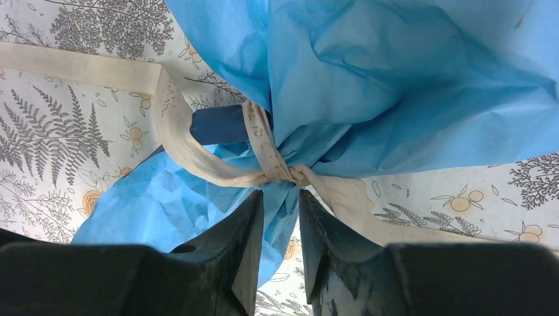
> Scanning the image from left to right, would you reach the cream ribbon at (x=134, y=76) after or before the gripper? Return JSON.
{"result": "before"}
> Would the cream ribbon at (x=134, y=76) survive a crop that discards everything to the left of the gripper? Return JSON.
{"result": "no"}
